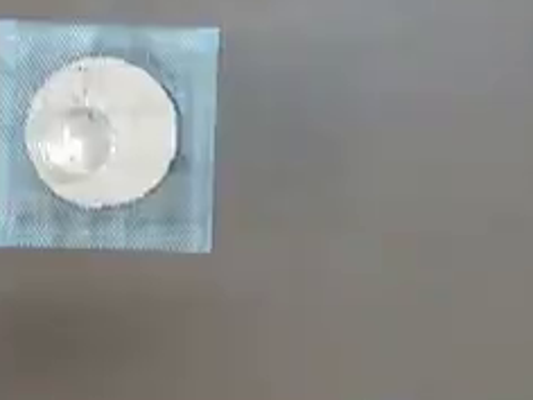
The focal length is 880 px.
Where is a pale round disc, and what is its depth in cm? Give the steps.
Position in the image: (100, 116)
Edge pixels: (25, 132), (177, 132)
Apparent size = 177 - 25 = 152 px
Real size ≈ 8.3 cm
Depth = focal length * real size / apparent size = 880 * 8.3 / 152 = 48.1 cm
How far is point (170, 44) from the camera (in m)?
0.484
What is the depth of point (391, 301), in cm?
60.1
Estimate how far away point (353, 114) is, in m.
0.602
